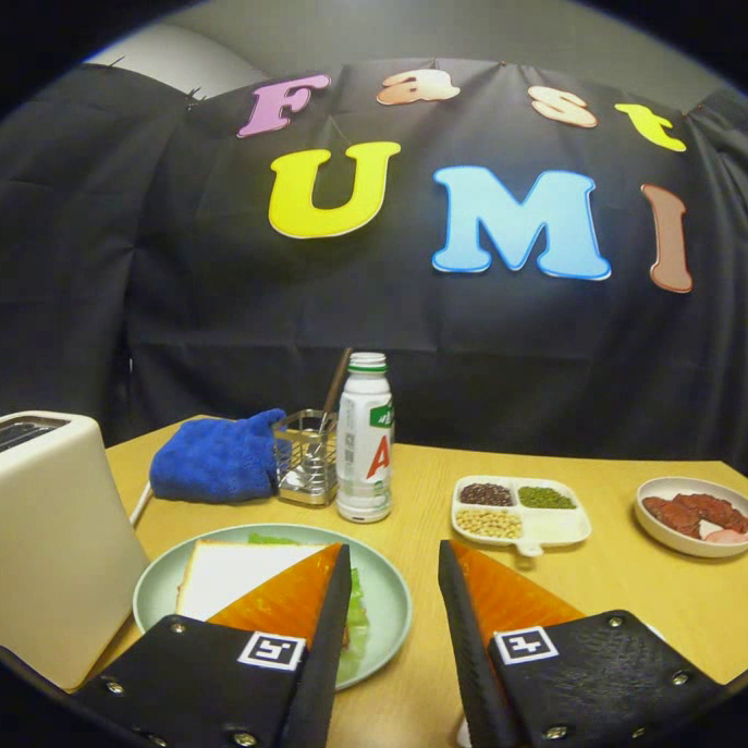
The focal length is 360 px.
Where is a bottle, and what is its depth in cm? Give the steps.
Position in the image: (365, 437)
Edges: (336, 437), (393, 438)
Size in pixels = √((393 - 336)² + (438 - 437)²) = 57 px
Real size ≈ 5.8 cm
Distance from the camera = focal length · real size / size in pixels = 360 · 5.8 / 57 = 36.6 cm
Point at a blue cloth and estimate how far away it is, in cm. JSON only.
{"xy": [218, 457], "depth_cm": 40.1}
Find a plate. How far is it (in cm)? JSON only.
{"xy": [384, 610], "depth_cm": 21.9}
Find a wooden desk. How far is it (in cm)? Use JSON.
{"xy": [646, 610], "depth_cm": 19.9}
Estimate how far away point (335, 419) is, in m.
0.467
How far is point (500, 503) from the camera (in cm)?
40.5
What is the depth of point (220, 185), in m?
0.672
